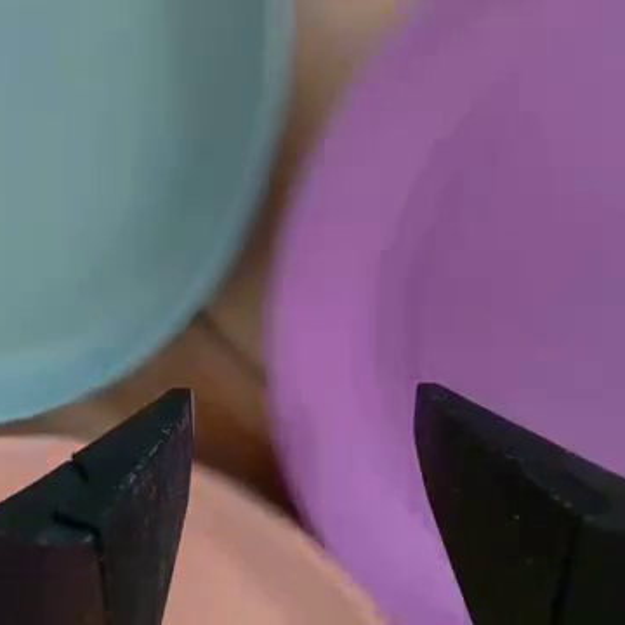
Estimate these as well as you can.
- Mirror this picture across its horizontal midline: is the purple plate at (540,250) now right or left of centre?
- right
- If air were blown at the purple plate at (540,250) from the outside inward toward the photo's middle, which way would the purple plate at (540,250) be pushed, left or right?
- left
